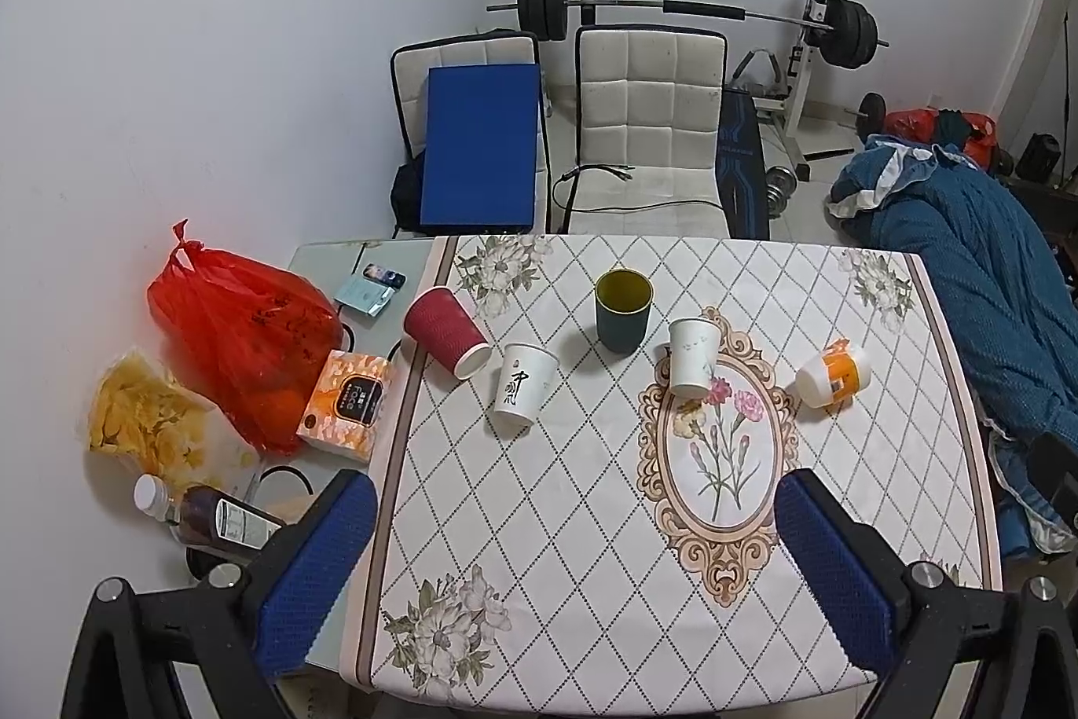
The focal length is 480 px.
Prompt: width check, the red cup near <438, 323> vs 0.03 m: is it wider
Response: yes

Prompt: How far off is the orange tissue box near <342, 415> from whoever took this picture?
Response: approx. 0.563 m

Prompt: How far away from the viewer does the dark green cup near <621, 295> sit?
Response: approx. 0.626 m

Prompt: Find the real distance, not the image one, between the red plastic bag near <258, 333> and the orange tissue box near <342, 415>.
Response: approx. 0.157 m

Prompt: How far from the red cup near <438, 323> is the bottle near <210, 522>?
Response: approx. 0.380 m

